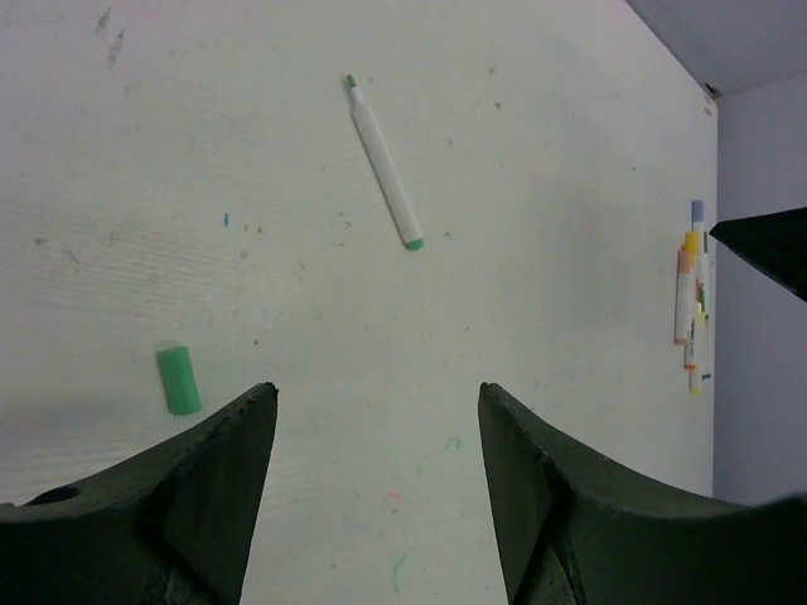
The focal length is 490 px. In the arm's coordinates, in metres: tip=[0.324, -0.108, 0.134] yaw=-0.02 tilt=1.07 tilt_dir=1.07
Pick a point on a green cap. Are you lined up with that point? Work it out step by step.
Green cap: at (172, 359)
Spot straight below the gripper: (227, 364)
Error right in the image ≈ -0.027 m
Error up in the image ≈ 0.003 m
Image right, in the arm's axes = (cos(yaw), sin(yaw)) = (cos(-0.02), sin(-0.02)) = (1.000, -0.020)
Image up, in the arm's axes = (-sin(yaw), cos(yaw)) = (0.020, 1.000)
Move = error right × image right + error up × image up = -0.027 × (1.000, -0.020) + 0.003 × (0.020, 1.000) = (-0.027, 0.004) m
Target = tip + move = (0.324, -0.108) + (-0.027, 0.004) = (0.297, -0.104) m
Distance to move = √((-0.027)² + 0.004²) = 0.027 m
Lined up (within 0.02 m)? 0.027 ≥ 0.02, so no
